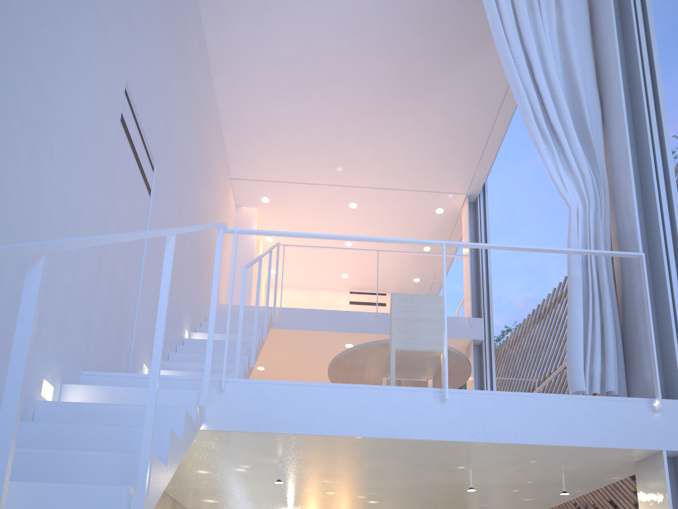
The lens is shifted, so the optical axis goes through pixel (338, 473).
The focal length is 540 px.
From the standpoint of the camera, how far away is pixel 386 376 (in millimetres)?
2042

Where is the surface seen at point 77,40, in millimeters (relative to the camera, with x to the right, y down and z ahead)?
(-714, -1182, 1489)

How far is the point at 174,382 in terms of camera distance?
1.61 m

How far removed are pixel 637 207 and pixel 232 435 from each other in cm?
156

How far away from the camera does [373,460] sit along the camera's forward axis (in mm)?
1852

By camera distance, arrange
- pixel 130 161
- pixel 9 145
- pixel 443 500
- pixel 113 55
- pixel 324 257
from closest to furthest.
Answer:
pixel 9 145, pixel 113 55, pixel 130 161, pixel 443 500, pixel 324 257

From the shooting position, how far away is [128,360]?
201 centimetres

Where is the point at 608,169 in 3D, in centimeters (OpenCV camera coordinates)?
(100, -113, 203)

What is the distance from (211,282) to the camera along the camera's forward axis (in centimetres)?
342

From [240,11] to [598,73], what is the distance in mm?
1880

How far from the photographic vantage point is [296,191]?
4052mm

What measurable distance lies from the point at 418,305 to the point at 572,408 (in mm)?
620

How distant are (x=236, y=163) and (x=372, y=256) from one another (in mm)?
1422

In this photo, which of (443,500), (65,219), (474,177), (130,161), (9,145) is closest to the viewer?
(9,145)

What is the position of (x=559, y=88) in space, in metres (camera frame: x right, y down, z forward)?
(0.84, -1.46, 2.06)

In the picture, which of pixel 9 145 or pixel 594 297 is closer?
pixel 9 145

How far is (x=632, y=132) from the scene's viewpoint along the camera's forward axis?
2.01m

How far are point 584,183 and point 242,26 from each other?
214cm

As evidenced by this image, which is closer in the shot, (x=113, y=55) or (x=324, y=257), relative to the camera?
(x=113, y=55)

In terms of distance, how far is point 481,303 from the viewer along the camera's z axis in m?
3.83

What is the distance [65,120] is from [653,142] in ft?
6.24

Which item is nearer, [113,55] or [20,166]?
[20,166]

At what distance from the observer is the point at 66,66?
1431 millimetres
